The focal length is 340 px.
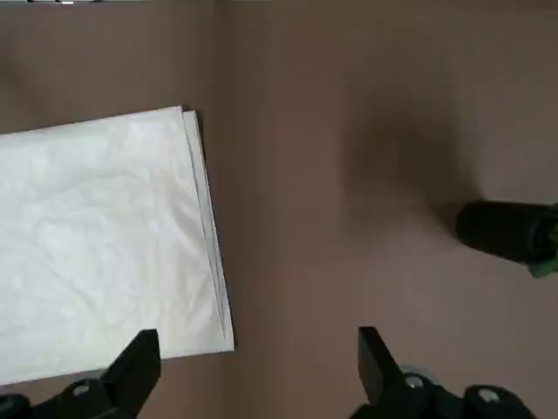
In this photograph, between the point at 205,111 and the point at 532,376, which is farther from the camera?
the point at 532,376

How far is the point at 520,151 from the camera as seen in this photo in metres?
0.65

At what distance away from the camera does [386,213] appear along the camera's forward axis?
2.146 ft

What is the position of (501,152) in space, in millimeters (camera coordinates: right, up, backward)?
(431, 114, -651)

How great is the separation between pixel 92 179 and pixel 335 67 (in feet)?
1.64

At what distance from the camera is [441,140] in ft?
2.12

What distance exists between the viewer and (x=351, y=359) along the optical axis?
0.68 m

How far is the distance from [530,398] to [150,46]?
3.356 feet

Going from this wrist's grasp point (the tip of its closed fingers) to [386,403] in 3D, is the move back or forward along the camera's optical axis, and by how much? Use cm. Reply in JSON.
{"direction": "back", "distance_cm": 7.5}

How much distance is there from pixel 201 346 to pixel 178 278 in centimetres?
14.5

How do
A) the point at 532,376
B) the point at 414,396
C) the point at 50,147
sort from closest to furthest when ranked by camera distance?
the point at 414,396, the point at 50,147, the point at 532,376

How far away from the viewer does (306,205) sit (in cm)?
64.8

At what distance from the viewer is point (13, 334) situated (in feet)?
2.13

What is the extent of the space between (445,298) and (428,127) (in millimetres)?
339

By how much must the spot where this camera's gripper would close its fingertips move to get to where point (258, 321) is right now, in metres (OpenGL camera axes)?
(-0.034, -0.163, -0.508)

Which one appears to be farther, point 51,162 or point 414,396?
point 51,162

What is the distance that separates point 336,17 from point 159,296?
2.050 ft

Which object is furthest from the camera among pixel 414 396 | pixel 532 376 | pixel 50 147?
pixel 532 376

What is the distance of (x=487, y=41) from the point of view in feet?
2.08

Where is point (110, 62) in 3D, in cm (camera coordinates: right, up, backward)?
(-31.3, 27.4, -61.8)

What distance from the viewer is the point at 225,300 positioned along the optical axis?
65.6 centimetres

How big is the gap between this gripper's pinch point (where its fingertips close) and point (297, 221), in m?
0.50

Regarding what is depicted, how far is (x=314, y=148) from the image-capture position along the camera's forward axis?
0.64m

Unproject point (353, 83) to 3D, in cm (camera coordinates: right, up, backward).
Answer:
(13.8, 24.0, -63.3)

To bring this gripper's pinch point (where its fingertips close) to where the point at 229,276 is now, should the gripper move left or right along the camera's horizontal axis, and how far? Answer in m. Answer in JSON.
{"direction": "left", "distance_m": 0.089}

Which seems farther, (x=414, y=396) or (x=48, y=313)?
(x=48, y=313)

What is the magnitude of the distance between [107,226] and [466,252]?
69.7cm
